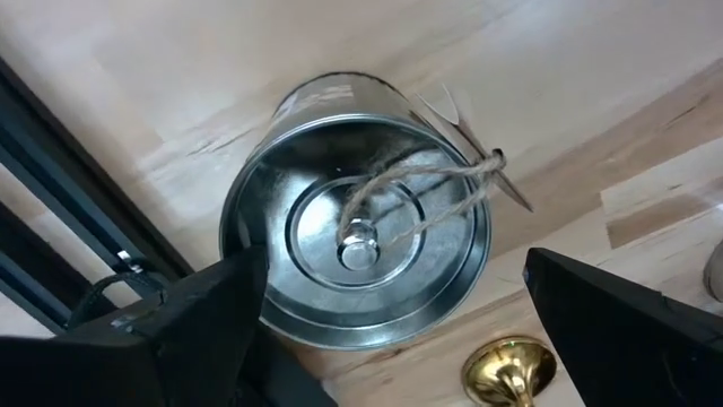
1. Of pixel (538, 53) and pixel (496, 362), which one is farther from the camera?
Pixel (496, 362)
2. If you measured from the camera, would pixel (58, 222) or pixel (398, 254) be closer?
Pixel (398, 254)
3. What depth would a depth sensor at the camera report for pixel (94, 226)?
175 mm
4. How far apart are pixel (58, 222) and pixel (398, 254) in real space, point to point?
188 mm
